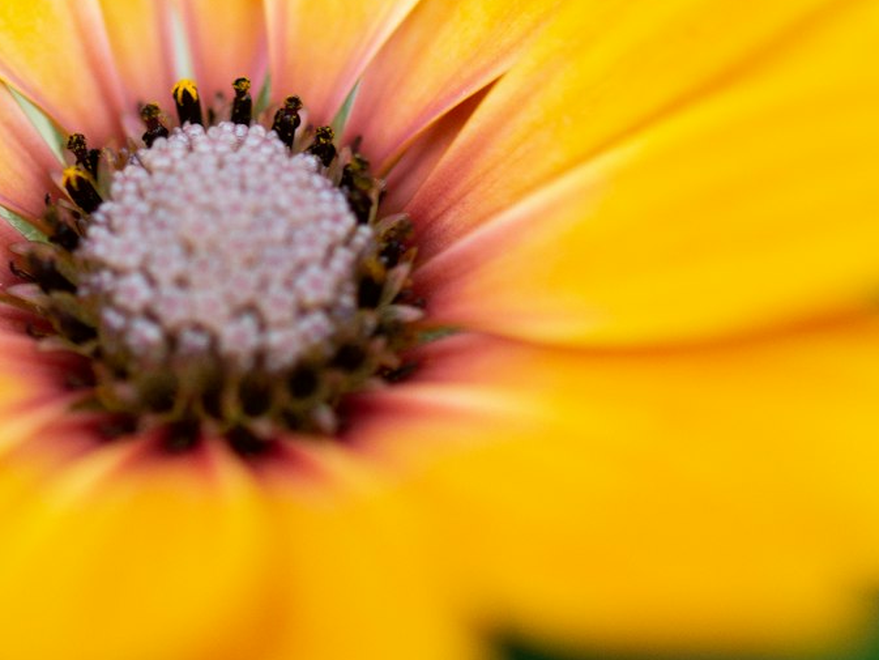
Q1. the flower disc floret how wide
A1. 0.5 inches.

